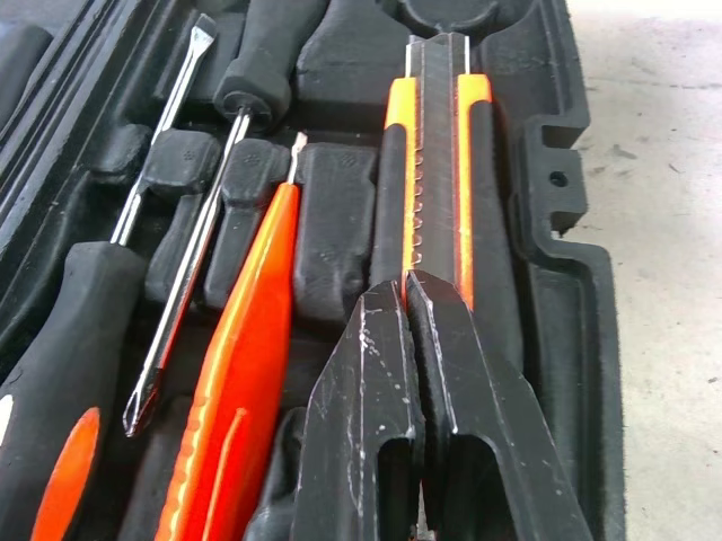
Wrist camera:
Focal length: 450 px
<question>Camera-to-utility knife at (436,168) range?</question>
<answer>roughly 11.5 centimeters</answer>
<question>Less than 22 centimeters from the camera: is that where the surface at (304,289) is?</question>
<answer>yes</answer>
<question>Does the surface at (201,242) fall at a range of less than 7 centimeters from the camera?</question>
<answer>no</answer>
